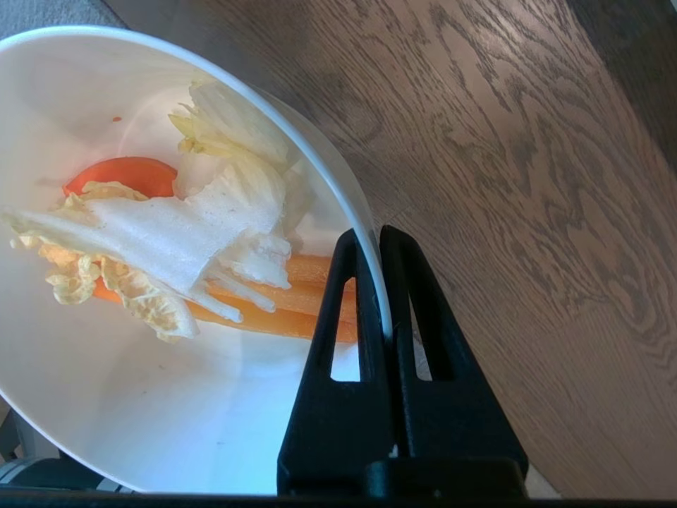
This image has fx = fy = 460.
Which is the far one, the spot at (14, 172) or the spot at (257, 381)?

spot at (257, 381)

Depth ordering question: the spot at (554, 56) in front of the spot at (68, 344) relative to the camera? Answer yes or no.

no

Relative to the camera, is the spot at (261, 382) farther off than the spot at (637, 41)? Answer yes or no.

no

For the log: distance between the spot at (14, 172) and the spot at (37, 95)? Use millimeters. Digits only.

26

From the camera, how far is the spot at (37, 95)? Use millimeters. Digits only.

109

